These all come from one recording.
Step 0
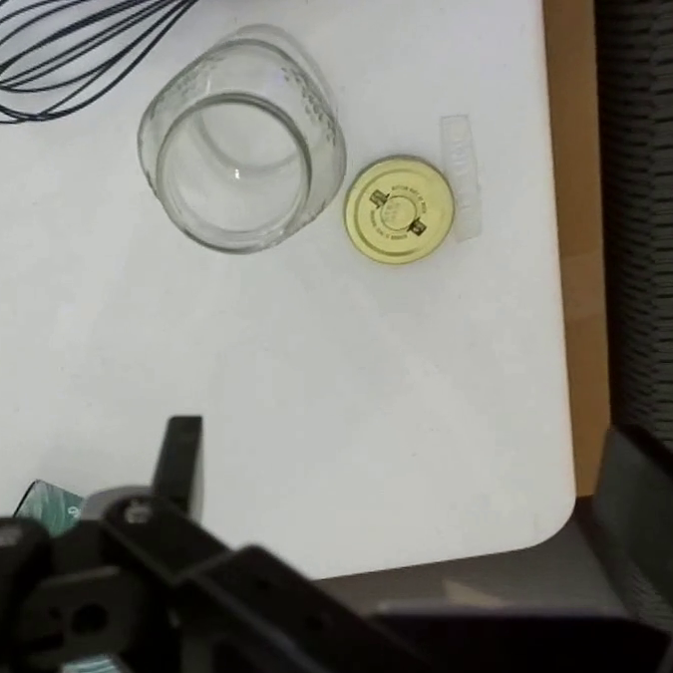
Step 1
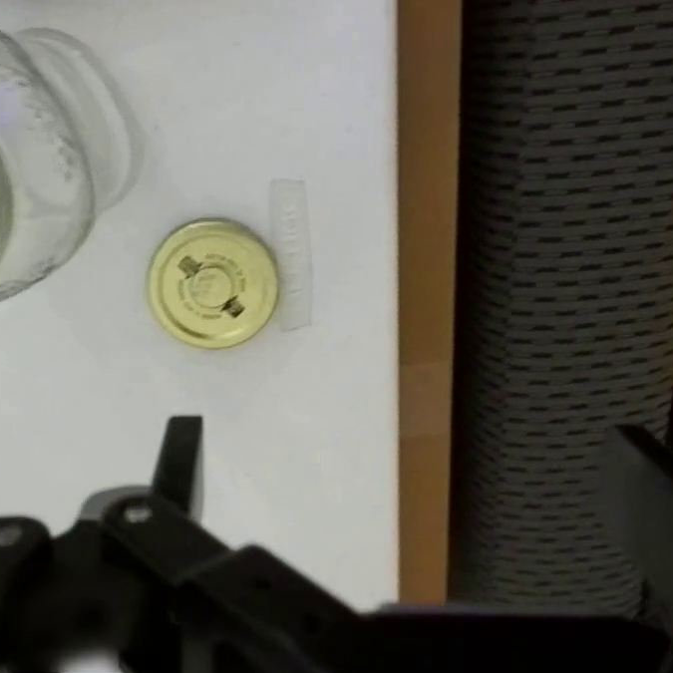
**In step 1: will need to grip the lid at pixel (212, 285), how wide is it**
66mm

